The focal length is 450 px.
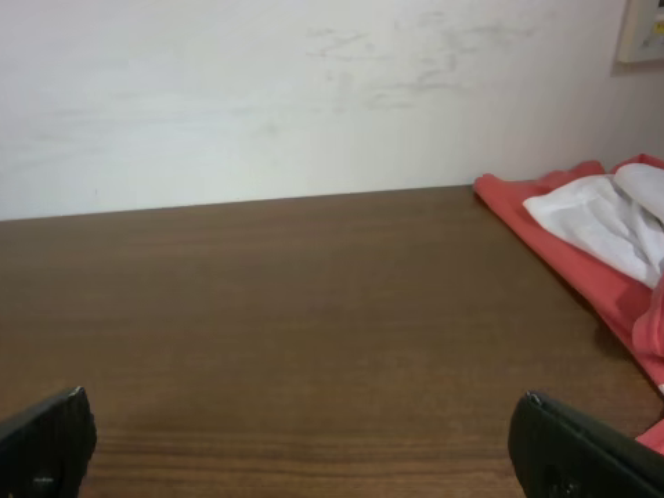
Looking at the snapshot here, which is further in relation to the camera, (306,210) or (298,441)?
(306,210)

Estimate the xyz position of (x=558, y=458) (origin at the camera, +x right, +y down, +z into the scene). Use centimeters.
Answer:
(4.0, 3.7, 8.2)

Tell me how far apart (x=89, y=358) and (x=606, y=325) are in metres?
0.42

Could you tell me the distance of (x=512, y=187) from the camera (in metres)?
0.57

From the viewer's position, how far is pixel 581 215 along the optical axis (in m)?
0.47

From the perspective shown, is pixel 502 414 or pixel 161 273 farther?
pixel 161 273

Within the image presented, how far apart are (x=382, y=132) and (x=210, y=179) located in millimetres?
244

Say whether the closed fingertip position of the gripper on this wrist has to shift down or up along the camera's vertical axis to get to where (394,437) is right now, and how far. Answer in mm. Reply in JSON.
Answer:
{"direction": "down", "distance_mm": 85}

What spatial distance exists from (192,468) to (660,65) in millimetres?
654

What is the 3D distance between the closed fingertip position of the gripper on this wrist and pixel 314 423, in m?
0.22

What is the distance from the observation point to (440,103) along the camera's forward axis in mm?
575

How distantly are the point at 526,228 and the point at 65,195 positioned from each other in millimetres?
614

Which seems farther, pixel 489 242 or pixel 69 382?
pixel 489 242

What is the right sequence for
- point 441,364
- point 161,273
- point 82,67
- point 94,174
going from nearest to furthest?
point 441,364
point 161,273
point 82,67
point 94,174

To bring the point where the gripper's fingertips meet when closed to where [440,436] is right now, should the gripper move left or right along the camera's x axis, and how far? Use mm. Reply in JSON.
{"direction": "right", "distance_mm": 74}

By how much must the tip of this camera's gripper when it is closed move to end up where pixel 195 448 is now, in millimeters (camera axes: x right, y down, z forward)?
(-82, 96, 191)

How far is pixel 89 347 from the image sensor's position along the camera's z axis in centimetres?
38.0

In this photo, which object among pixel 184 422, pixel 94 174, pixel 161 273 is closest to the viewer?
pixel 184 422

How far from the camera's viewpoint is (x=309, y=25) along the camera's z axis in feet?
1.74

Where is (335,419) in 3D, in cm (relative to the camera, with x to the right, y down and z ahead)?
(0.2, 11.4, 30.0)

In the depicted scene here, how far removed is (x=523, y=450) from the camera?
0.306 ft

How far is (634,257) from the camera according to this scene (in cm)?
39.1

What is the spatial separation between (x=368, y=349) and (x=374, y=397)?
0.05 m

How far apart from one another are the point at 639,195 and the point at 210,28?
1.622 ft

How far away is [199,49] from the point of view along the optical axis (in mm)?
539

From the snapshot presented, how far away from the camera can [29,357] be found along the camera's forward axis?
1.225ft

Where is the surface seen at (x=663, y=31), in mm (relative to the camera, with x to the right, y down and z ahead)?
(369, -244, 523)
